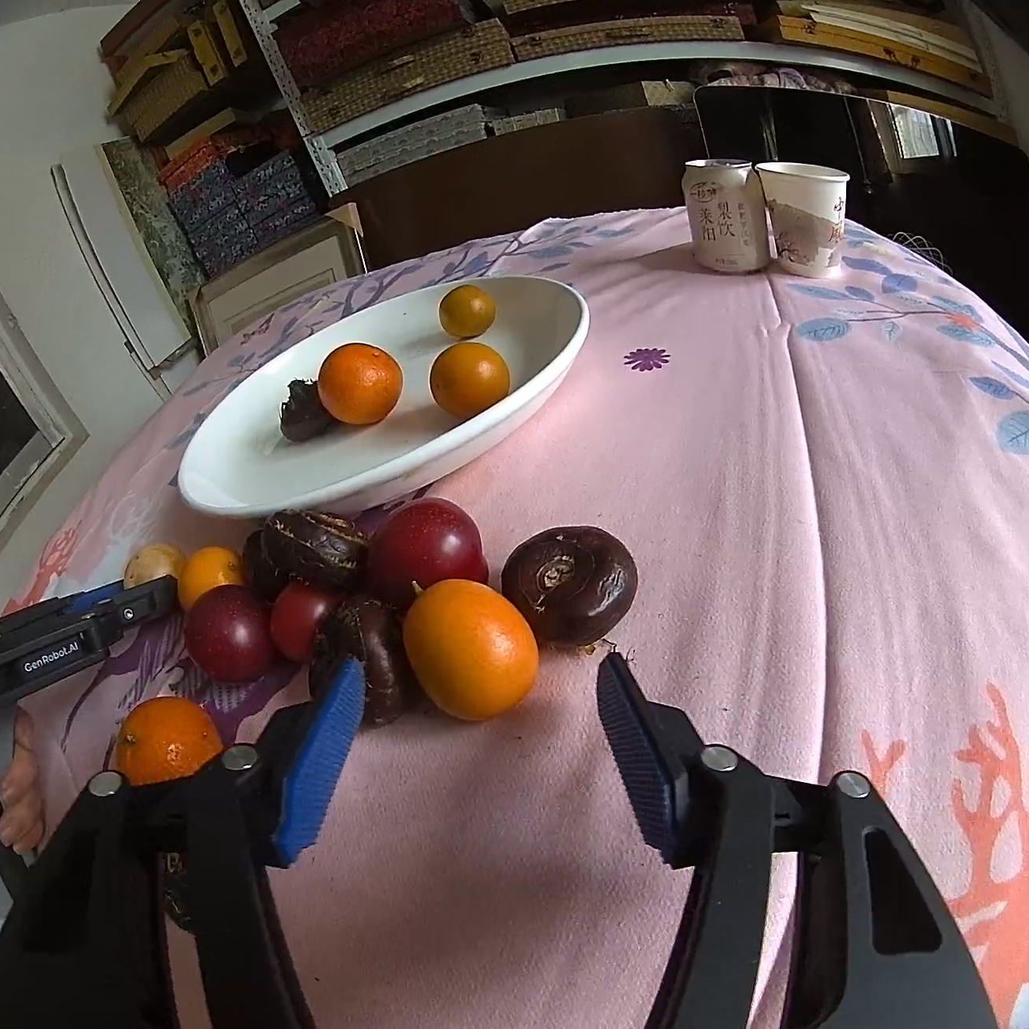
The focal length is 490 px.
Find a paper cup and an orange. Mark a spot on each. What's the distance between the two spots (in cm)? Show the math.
Paper cup: at (807, 218), depth ≈ 22.4 cm
Orange: at (471, 650), depth ≈ 12.1 cm
Gap in the image plane ≈ 33.7 cm
Depth gap = 22.4 - 12.1 = 10.3 cm
Total distance = √(gap in the image plane² + depth gap²) = √(33.7² + 10.3²) = 35.2 cm
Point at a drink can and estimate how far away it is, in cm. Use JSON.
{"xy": [724, 214], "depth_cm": 26.2}
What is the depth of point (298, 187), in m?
1.040
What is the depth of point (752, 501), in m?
0.157
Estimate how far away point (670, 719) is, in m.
0.084
